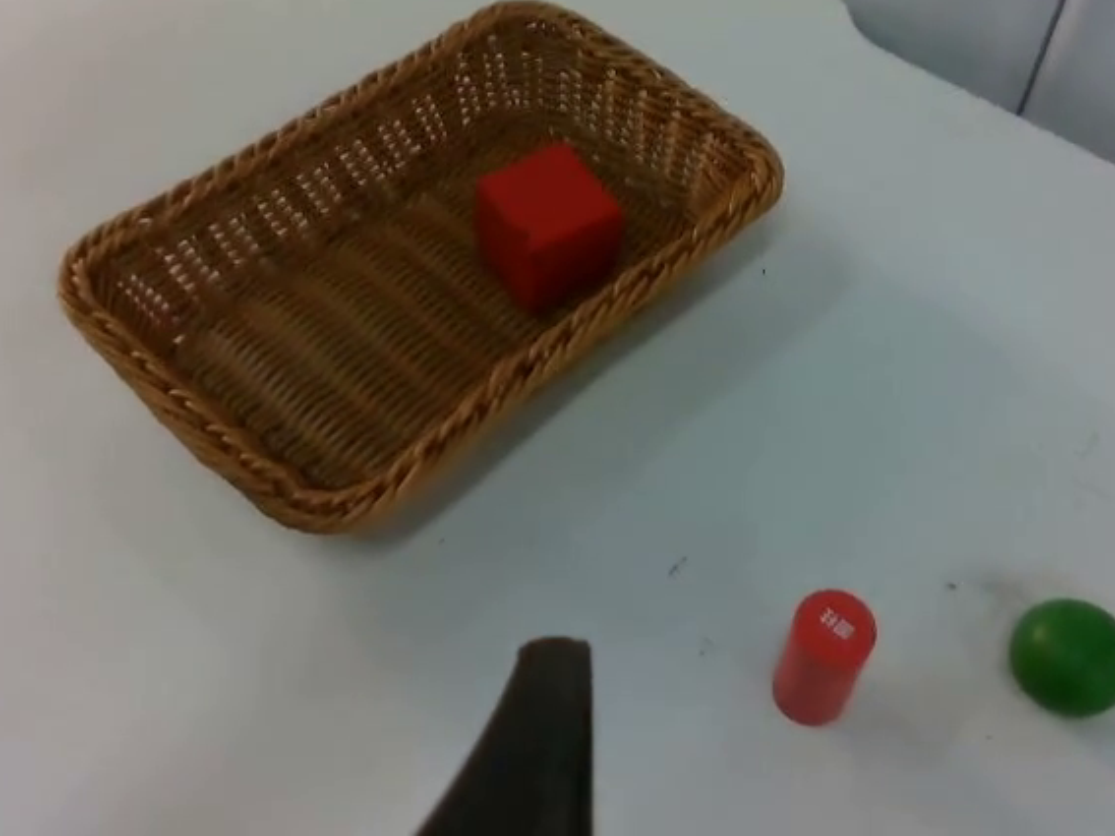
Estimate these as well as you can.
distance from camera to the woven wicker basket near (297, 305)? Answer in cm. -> I'd say 55.9 centimeters.
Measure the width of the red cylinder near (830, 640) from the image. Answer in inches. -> Maybe 1.0 inches.
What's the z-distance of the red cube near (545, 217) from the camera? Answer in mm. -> 524 millimeters, roughly.
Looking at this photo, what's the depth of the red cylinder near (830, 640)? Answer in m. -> It's 0.414 meters away.
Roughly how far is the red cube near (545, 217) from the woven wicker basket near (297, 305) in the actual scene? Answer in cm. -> My estimate is 12.7 centimeters.
